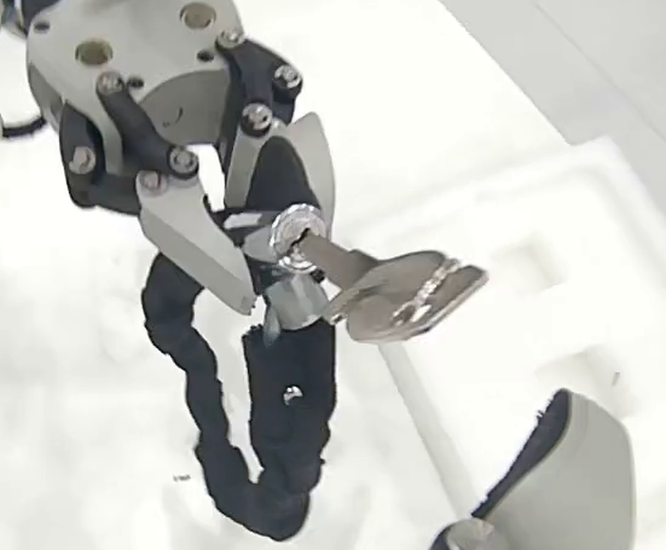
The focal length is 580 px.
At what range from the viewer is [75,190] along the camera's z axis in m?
0.184

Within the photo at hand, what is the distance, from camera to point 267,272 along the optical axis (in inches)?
7.04

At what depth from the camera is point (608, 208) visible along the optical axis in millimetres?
471

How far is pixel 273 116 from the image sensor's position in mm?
195

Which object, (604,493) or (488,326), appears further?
(488,326)

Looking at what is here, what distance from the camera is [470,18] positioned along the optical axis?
145.1cm

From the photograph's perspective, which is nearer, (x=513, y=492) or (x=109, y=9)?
(x=513, y=492)

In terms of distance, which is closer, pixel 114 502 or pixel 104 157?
pixel 104 157

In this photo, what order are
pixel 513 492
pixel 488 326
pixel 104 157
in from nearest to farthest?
pixel 513 492 < pixel 104 157 < pixel 488 326

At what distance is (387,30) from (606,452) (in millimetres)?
525

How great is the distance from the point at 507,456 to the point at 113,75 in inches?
13.15

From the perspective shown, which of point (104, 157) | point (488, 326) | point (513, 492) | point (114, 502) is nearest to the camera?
point (513, 492)

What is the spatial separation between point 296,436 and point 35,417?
287 millimetres

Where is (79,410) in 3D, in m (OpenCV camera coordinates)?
(-0.191, 0.098, 0.398)

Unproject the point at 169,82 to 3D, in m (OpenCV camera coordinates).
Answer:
(-0.055, -0.064, 0.194)

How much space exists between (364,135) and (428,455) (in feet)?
0.858

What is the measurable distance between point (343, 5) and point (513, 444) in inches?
15.85

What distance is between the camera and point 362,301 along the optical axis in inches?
6.91

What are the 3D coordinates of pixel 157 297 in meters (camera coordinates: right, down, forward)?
(-0.070, 0.007, 0.221)

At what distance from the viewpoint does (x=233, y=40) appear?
8.12 inches

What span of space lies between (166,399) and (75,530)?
11.6 centimetres

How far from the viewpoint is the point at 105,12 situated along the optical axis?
19.9cm

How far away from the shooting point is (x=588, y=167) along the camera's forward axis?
48.1 centimetres
